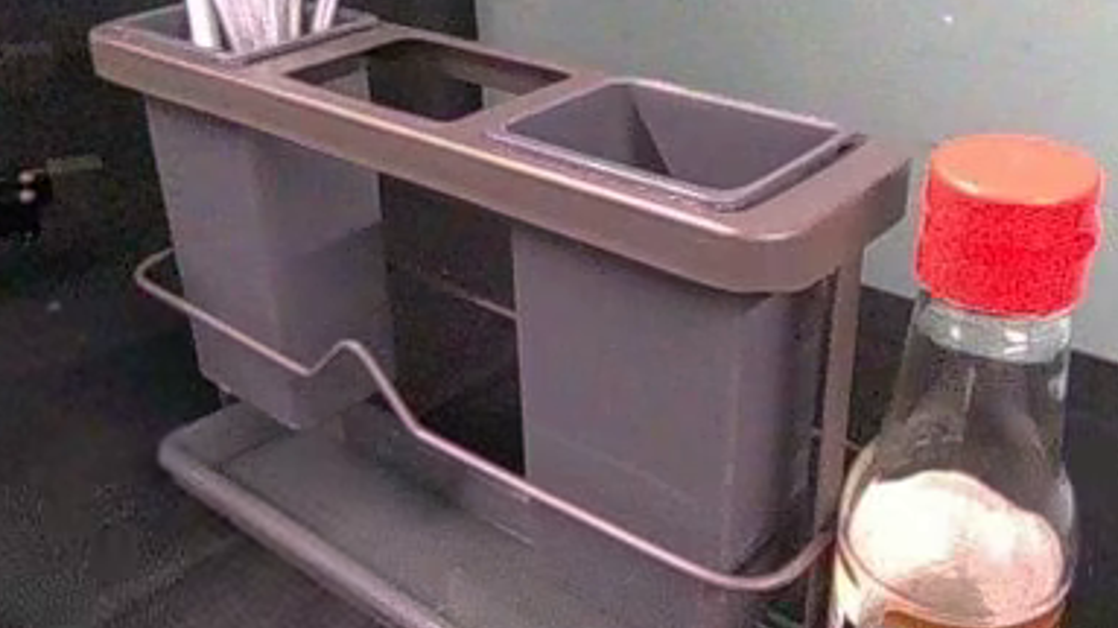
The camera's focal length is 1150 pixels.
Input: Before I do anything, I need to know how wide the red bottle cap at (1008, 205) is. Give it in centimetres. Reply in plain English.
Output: Edge to edge, the red bottle cap at (1008, 205) spans 2.9 cm.
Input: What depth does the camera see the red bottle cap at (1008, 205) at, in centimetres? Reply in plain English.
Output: The red bottle cap at (1008, 205) has a depth from the camera of 19.0 cm.
